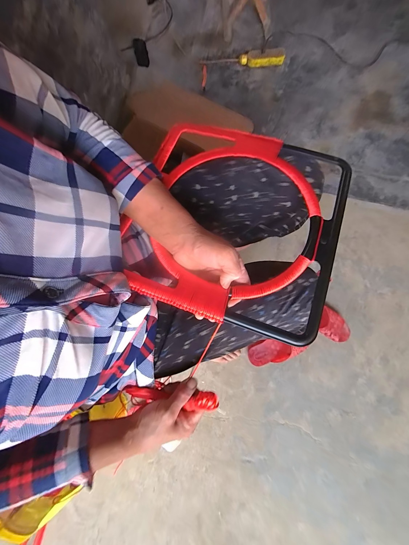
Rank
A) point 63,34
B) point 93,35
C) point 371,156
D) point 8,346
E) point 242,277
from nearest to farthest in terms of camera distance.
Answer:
point 8,346
point 242,277
point 63,34
point 93,35
point 371,156

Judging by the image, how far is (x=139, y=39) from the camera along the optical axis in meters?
0.92

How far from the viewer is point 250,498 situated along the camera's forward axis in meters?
0.66

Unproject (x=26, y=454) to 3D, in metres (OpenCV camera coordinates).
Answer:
(-0.230, 0.235, 0.282)

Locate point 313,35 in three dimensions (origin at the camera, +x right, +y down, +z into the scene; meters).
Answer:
(0.503, -1.096, 1.011)

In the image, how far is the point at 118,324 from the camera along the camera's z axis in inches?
11.07

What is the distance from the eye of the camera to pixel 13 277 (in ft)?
0.57

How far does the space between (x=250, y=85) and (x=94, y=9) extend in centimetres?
62.5

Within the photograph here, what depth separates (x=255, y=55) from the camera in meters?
0.95

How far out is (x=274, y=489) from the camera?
2.174 ft

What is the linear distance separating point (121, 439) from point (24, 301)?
0.25 metres

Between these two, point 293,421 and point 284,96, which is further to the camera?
point 284,96

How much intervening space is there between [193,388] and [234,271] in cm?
19.7

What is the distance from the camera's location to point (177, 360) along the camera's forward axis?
35.1 centimetres

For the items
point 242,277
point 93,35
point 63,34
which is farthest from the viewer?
point 93,35

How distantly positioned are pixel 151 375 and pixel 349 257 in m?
0.77

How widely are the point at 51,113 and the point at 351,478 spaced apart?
1.10 m

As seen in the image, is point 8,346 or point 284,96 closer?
point 8,346

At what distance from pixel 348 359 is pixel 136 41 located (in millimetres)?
1500

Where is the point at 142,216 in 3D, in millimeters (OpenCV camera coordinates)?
(-89, -81, 314)

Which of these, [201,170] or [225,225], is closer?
[201,170]

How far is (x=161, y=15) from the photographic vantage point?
942 mm

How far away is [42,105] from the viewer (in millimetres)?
234
